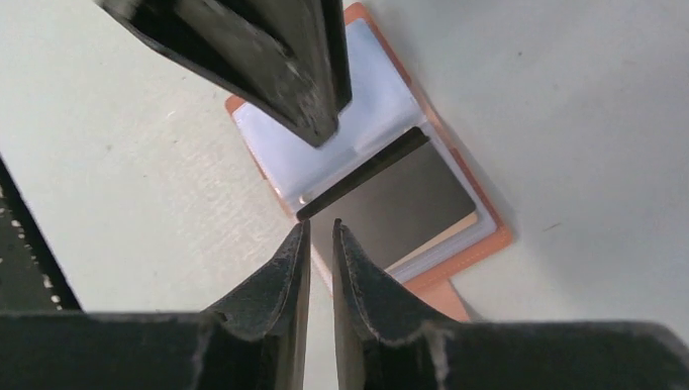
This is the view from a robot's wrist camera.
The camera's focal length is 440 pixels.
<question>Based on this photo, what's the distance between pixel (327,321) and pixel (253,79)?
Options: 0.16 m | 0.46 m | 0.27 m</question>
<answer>0.16 m</answer>
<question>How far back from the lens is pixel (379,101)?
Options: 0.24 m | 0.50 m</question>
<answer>0.24 m</answer>
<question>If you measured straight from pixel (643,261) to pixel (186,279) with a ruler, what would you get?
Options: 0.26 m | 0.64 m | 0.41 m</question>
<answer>0.26 m</answer>
